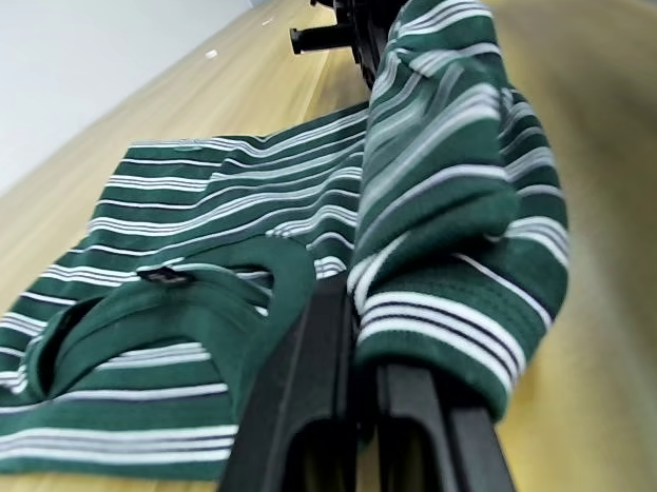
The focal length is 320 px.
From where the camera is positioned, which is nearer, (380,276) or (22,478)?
(380,276)

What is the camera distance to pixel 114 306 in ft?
0.584

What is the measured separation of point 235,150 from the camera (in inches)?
10.78

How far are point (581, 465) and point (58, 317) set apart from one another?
0.250 m

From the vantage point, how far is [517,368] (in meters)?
0.059

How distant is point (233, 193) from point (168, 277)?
81 millimetres

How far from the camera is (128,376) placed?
0.496ft

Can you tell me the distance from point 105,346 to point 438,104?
19.1cm

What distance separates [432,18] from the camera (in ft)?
0.477

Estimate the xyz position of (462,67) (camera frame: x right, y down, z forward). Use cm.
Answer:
(5.0, -6.6, 12.1)

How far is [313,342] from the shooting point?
0.194ft

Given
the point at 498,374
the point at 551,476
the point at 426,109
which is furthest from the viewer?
the point at 426,109

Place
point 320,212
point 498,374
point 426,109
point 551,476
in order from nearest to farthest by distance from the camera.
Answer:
point 498,374 → point 551,476 → point 426,109 → point 320,212

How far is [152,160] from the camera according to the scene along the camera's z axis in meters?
0.280

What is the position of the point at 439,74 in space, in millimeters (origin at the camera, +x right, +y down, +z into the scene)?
(43, -66, 126)

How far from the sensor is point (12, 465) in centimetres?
13.4

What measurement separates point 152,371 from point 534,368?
0.525 ft

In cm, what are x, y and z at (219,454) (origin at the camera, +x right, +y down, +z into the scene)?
(-3.9, 7.6, 11.3)

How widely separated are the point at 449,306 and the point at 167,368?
0.141 m

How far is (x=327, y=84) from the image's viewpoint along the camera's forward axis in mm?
352

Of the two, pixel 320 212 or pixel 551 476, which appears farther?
pixel 320 212

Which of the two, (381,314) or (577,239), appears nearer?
(381,314)

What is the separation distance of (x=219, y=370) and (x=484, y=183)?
12.8cm
